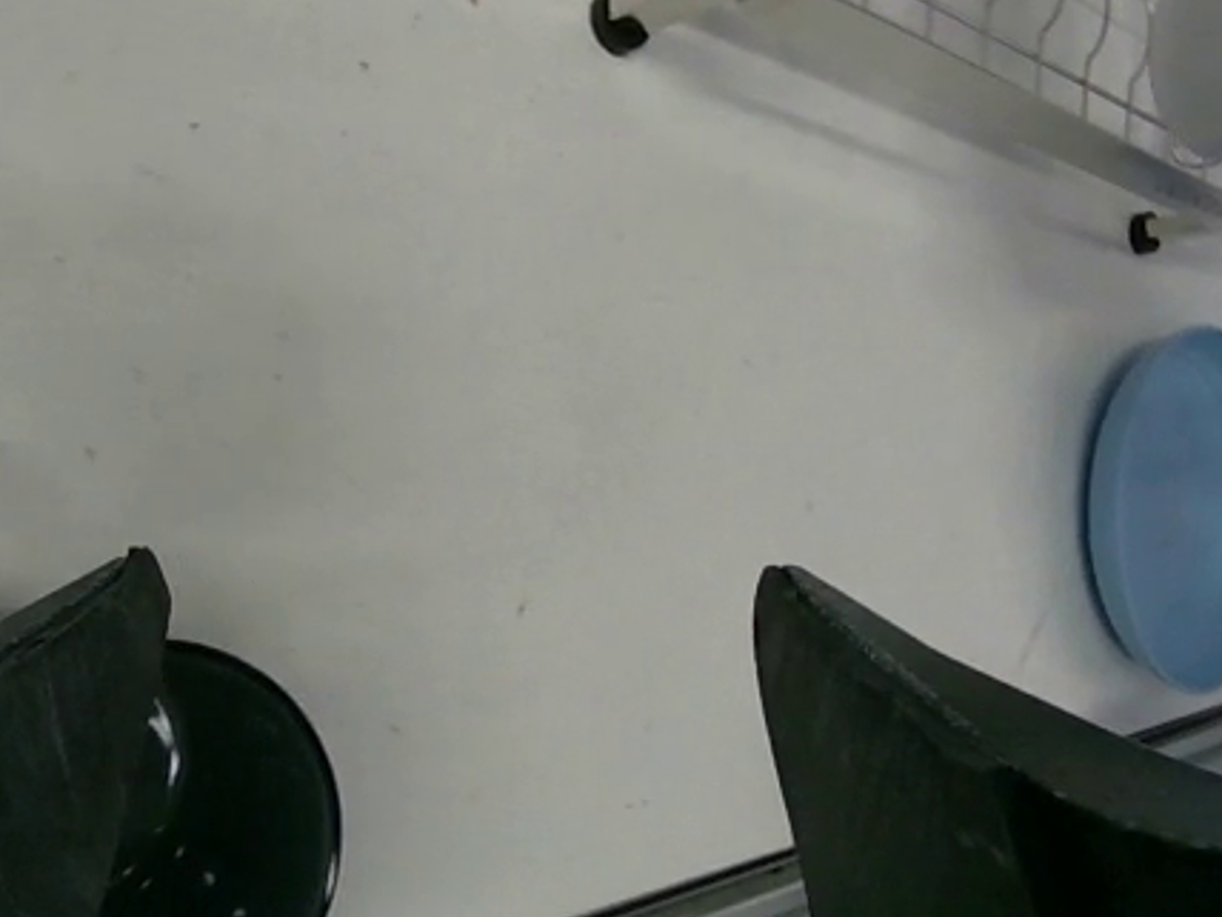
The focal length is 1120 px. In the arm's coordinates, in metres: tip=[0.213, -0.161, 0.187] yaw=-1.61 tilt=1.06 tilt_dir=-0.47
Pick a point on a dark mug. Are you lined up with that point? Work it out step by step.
Dark mug: pixel (206, 901)
Going straight down, the gripper lands at: (79, 533)
Error right in the image ≈ 0.012 m
Error up in the image ≈ -0.080 m
Image right, in the arm's axes = (cos(yaw), sin(yaw)) = (cos(-1.61), sin(-1.61)) = (-0.039, -0.999)
Image up, in the arm's axes = (-sin(yaw), cos(yaw)) = (0.999, -0.039)
Move = error right × image right + error up × image up = 0.012 × (-0.039, -0.999) + (-0.080) × (0.999, -0.039) = (-0.080, -0.009) m
Target = tip + move = (0.213, -0.161) + (-0.080, -0.009) = (0.133, -0.170) m
Length of the move = √((-0.080)² + (-0.009)²) = 0.081 m
Lined up (within 0.02 m)? 0.081 ≥ 0.02, so no
